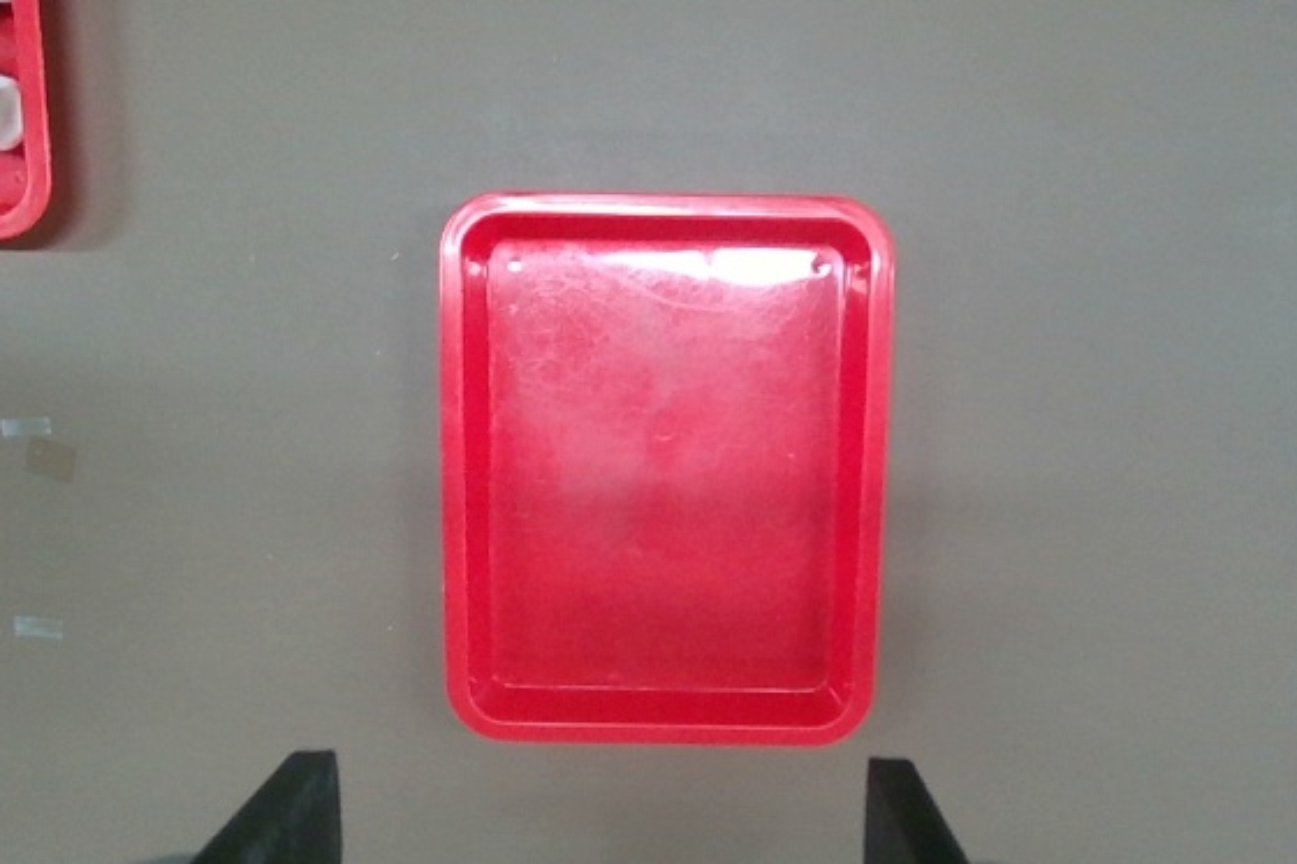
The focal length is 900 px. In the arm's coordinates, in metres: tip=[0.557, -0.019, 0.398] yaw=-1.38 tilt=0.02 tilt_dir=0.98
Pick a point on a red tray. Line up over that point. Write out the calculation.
Red tray: at (665, 473)
Spot straight below the gripper: (655, 479)
Error right in the picture ≈ 0.006 m
Error up in the picture ≈ 0.004 m
Picture right, in the arm's axes = (cos(yaw), sin(yaw)) = (cos(-1.38), sin(-1.38)) = (0.190, -0.982)
Picture up, in the arm's axes = (-sin(yaw), cos(yaw)) = (0.982, 0.190)
Move = error right · picture right + error up · picture up = 0.006 · (0.190, -0.982) + 0.004 · (0.982, 0.190) = (0.005, -0.005) m
Target = tip + move = (0.557, -0.019) + (0.005, -0.005) = (0.562, -0.024) m
Distance to move = √(0.005² + (-0.005)²) = 0.007 m
Lined up before the move (within 0.02 m)? 0.007 < 0.02, so yes
